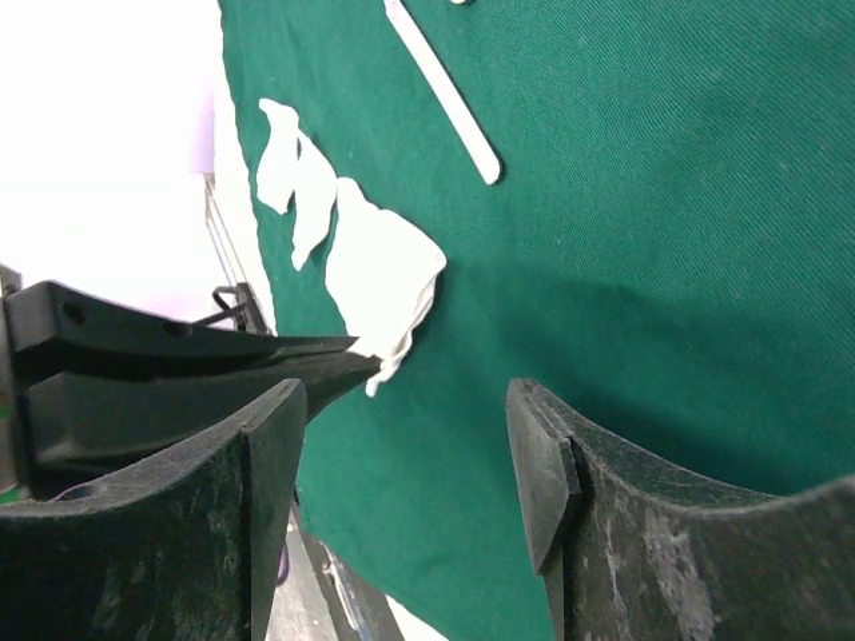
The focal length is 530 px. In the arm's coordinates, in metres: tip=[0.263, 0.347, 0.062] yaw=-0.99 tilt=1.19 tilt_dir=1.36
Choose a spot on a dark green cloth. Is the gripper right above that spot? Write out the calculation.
Dark green cloth: pixel (655, 263)
Where the gripper would land: (521, 368)
Gap right in the picture ≈ 0.048 m
Gap up in the picture ≈ 0.035 m
Picture right, in the arm's axes = (cos(yaw), sin(yaw)) = (cos(-0.99), sin(-0.99)) = (0.549, -0.836)
Picture up, in the arm's axes = (-sin(yaw), cos(yaw)) = (0.836, 0.549)
Move = gap right × picture right + gap up × picture up = 0.048 × (0.549, -0.836) + 0.035 × (0.836, 0.549) = (0.056, -0.021) m
Goal = tip + move = (0.263, 0.347) + (0.056, -0.021) = (0.319, 0.326) m
Length of the move = √(0.056² + (-0.021)²) = 0.060 m
Lined up (within 0.02 m)? 0.060 ≥ 0.02, so no
